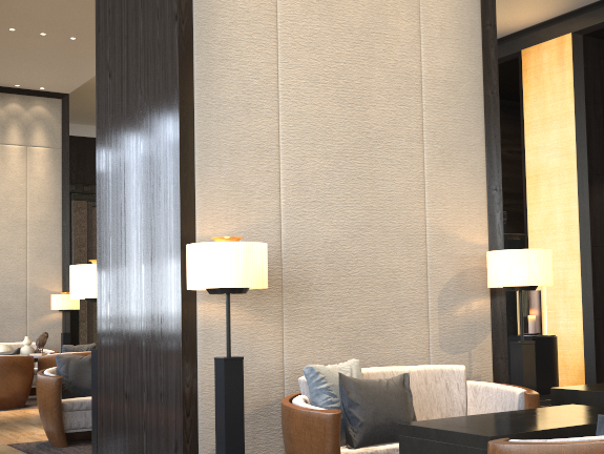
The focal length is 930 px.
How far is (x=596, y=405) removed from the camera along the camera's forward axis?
5.01 meters

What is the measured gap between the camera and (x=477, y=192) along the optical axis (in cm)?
559

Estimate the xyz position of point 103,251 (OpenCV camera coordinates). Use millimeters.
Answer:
(-1160, 147, 5542)

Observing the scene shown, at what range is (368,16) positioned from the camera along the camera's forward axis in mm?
5288

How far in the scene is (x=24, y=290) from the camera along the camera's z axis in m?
13.0

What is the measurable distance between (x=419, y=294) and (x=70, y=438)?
3.70 metres

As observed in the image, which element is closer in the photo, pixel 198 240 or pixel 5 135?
pixel 198 240

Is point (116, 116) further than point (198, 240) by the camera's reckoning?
Yes

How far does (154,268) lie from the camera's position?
4.84 meters

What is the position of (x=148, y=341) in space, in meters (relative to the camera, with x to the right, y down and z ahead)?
(-0.80, 0.59, 4.89)

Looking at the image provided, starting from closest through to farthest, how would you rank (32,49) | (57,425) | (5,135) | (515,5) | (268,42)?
(268,42) → (57,425) → (515,5) → (32,49) → (5,135)

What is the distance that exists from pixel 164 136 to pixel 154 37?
1.80ft

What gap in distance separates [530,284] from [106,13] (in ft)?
9.62

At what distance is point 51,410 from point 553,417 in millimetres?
4513

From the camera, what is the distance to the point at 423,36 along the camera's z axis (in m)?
5.48

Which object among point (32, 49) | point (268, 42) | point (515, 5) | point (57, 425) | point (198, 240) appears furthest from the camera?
point (32, 49)

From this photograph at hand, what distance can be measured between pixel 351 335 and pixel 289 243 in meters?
0.62

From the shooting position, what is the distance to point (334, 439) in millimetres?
4117

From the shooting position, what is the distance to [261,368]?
4746 mm

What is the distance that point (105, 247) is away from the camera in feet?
18.1

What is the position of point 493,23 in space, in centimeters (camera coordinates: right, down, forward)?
(119, -126, 575)

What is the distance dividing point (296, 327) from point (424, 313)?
854 millimetres
